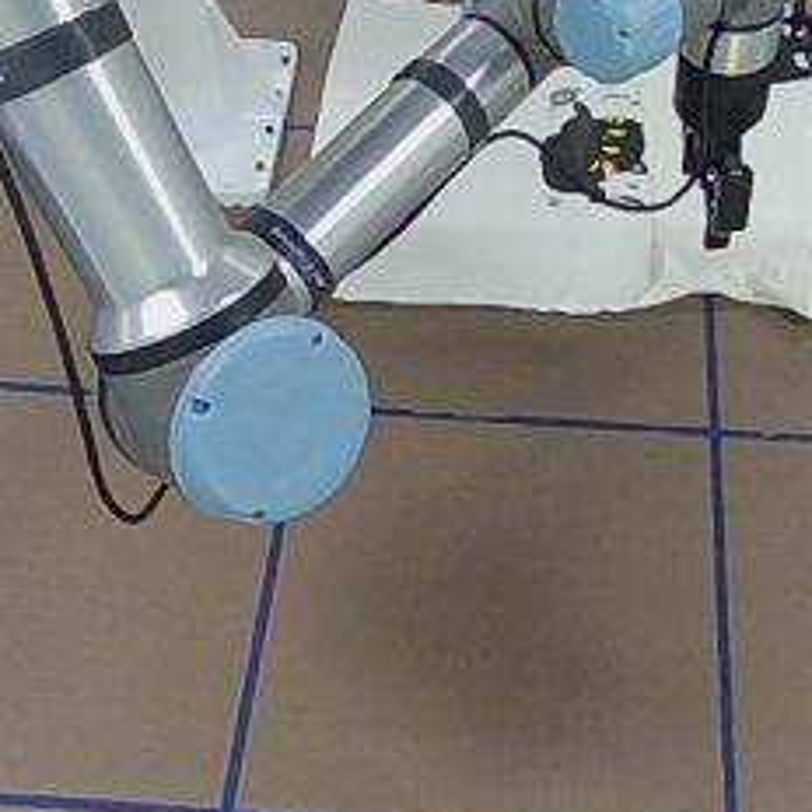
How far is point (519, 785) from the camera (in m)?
1.031
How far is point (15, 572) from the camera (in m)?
1.147
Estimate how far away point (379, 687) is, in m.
1.080
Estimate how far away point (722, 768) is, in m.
1.043
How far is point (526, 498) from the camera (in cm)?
119.0
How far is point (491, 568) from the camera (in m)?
1.148
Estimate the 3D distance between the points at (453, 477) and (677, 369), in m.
0.256
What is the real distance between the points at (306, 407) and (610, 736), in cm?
48.1
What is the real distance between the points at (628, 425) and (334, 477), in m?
0.558
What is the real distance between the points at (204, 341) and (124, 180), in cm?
9.0
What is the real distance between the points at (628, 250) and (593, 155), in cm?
14.7
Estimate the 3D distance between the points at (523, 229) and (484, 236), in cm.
4.2
